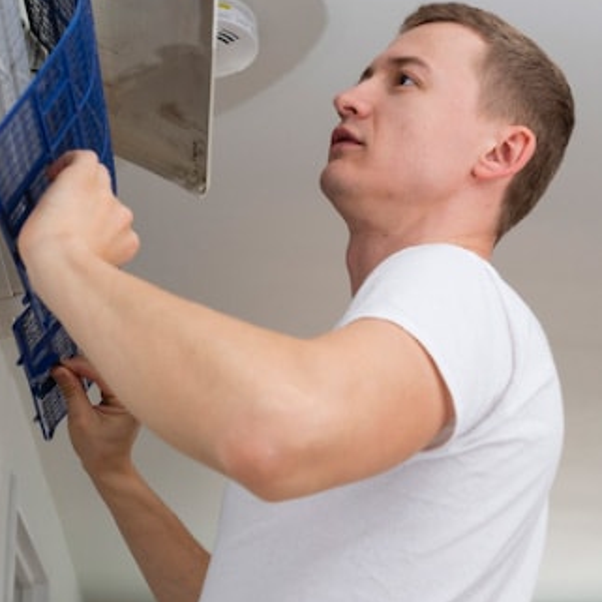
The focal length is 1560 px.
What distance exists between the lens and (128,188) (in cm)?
283

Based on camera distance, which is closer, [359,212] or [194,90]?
[359,212]

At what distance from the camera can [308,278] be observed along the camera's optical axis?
3.20 meters

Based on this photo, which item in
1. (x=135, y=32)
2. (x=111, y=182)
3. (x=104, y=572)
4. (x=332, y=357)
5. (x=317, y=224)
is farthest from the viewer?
(x=104, y=572)

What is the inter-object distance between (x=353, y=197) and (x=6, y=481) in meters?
1.79

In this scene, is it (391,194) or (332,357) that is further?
(391,194)

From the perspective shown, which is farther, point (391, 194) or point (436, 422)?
point (391, 194)

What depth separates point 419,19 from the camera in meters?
1.53

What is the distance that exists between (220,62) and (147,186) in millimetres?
543

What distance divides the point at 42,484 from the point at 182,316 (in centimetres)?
332

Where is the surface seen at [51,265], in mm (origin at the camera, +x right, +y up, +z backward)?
(-171, 24, -1080)

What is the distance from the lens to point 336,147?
1.43 metres

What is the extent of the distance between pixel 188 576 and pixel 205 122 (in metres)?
0.57

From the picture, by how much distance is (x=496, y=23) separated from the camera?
4.87 ft

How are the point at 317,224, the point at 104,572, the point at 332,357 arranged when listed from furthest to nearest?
the point at 104,572, the point at 317,224, the point at 332,357

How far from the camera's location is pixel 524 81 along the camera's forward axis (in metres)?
1.46

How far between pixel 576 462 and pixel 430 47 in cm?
311

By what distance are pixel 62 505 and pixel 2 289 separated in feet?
10.2

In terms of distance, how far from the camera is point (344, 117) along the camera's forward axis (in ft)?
4.79

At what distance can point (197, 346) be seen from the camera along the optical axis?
0.99m

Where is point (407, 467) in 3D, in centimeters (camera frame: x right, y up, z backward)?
(8, -12, -114)

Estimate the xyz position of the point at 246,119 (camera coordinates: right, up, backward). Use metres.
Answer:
(-0.09, 0.30, -2.58)

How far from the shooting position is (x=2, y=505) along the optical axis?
2.99 meters
